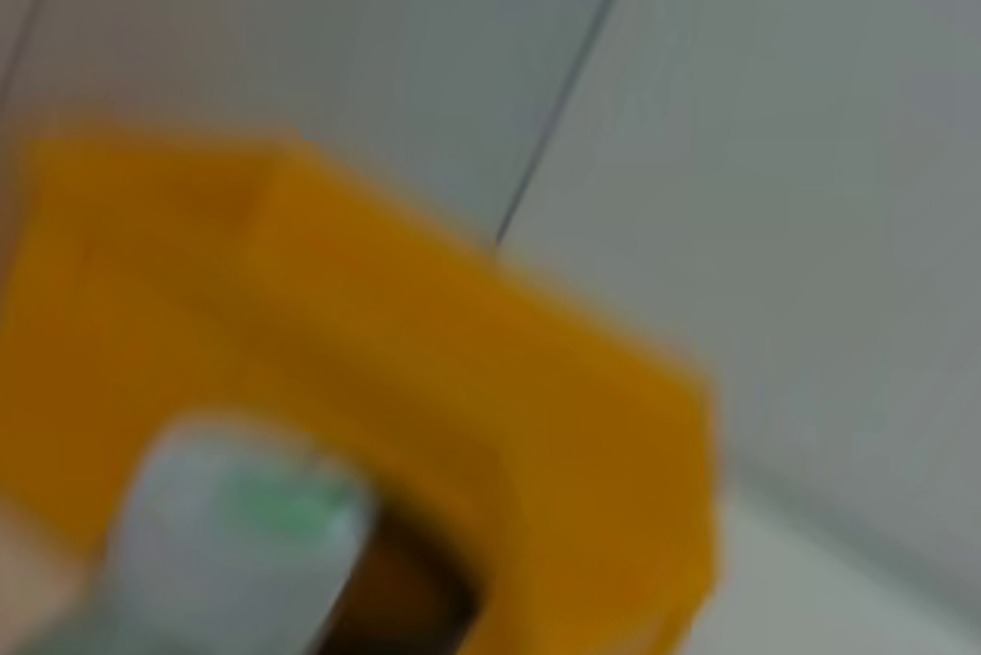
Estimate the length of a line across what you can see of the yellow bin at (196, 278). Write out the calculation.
Actual size: about 23.8 cm
Opposite edges: (17, 266), (670, 651)
Size in pixels = sqrt((670 - 17)^2 + (651 - 266)^2) = 758 px
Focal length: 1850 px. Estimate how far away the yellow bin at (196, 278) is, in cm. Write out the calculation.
Depth = focal length * actual size / size in pixels = 1850 * 23.8 / 758 = 58.1 cm
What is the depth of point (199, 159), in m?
0.611
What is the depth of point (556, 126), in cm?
93.0
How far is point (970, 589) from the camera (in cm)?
81.3
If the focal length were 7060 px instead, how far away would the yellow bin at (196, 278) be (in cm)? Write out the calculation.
Depth = focal length * actual size / size in pixels = 7060 * 23.8 / 758 = 221.7 cm
